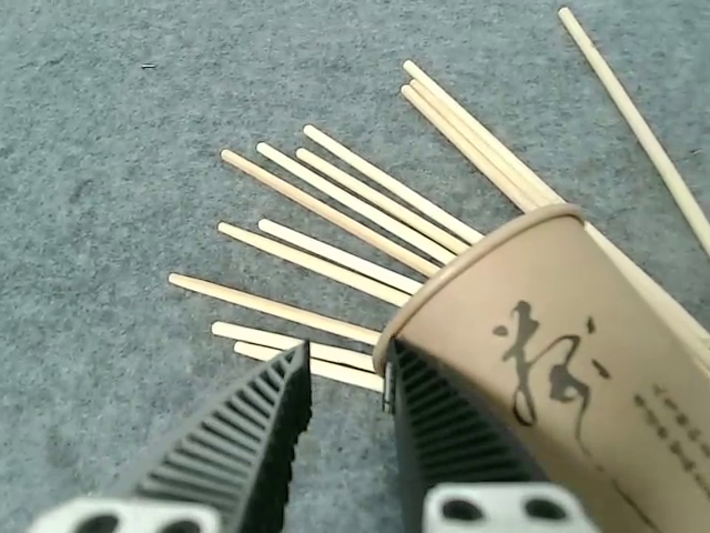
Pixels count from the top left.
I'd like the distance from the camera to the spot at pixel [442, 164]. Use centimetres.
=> Approximately 23.0 centimetres.
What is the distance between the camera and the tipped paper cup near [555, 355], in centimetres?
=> I'd estimate 10.8 centimetres.
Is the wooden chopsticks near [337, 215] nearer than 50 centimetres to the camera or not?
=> yes
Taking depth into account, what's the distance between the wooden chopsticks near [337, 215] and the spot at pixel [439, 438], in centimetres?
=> Roughly 14.5 centimetres in a straight line.
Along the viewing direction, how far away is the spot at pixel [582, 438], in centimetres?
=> That's 10.1 centimetres.
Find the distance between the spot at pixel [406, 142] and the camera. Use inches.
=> Approximately 9.5 inches.
